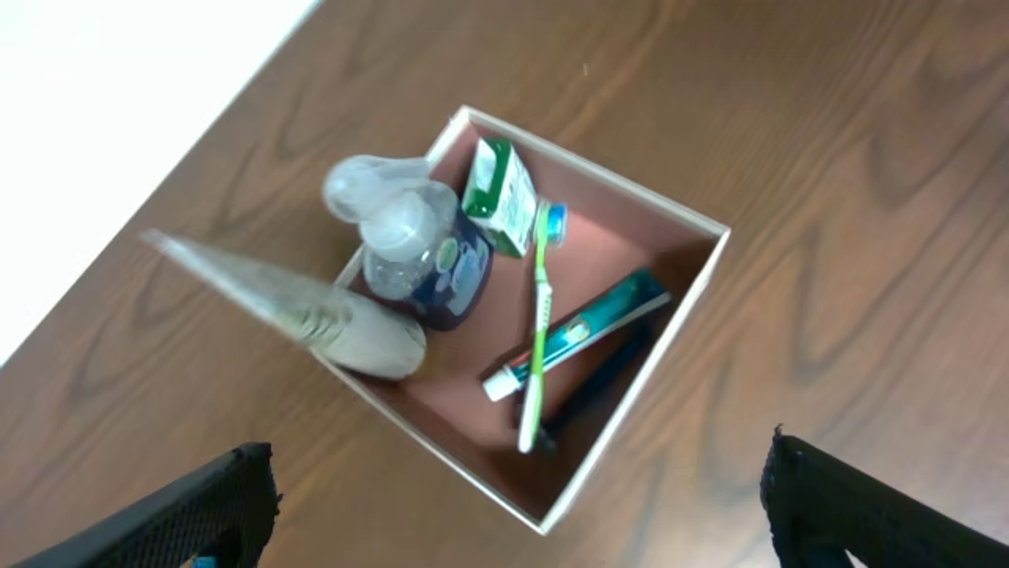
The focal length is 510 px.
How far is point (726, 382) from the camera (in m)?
0.34
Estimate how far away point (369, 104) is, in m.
0.49
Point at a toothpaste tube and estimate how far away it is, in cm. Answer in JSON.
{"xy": [639, 294], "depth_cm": 36.9}
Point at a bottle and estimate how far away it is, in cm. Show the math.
Position in the image: (429, 257)
Edges: (364, 268), (457, 203)
Size in the image = sqrt((457 - 364)**2 + (268 - 203)**2) = 113 px
True size ~ 6.9 cm
Distance = focal length * true size / size in the image = 510 * 6.9 / 113 = 31.1 cm
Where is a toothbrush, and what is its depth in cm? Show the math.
Position in the image: (552, 215)
Edges: (525, 452), (552, 204)
Size in the image = sqrt((552 - 525)**2 + (452 - 204)**2) = 249 px
True size ~ 18.2 cm
Distance = focal length * true size / size in the image = 510 * 18.2 / 249 = 37.3 cm
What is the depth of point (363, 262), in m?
0.32
